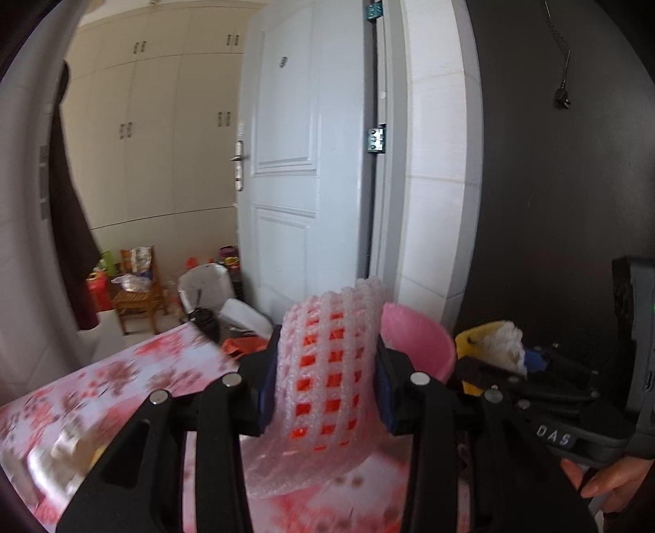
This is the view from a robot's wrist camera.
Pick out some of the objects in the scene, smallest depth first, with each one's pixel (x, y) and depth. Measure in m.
yellow plastic basket: [468, 343], 0.151 m
pink plastic bucket: [430, 348], 0.378 m
grey door: [304, 200], 0.968 m
wooden chair: [125, 303], 1.250 m
crumpled white plastic bag: [130, 282], 1.301 m

